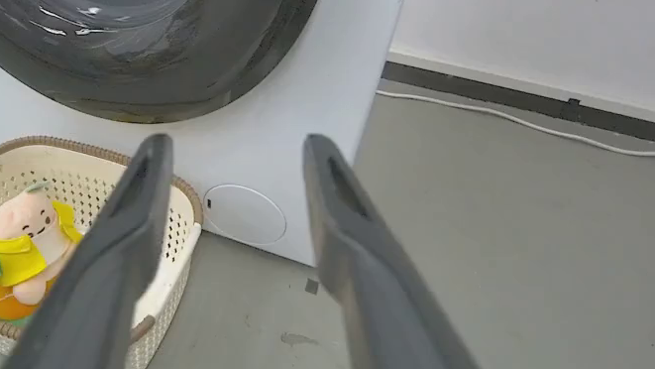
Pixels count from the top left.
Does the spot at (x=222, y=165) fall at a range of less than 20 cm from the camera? no
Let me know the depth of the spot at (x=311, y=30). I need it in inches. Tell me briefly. The depth of the spot at (x=311, y=30) is 16.8 in.
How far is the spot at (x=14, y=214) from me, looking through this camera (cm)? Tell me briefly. The spot at (x=14, y=214) has a depth from the camera of 48.3 cm.
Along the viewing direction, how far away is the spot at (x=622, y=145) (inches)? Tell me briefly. Relative to the camera, the spot at (x=622, y=145) sits at a depth of 40.6 in.
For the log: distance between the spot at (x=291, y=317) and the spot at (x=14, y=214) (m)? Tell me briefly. Between the spot at (x=291, y=317) and the spot at (x=14, y=214), the distance is 0.364 m.
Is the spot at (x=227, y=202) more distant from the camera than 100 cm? no
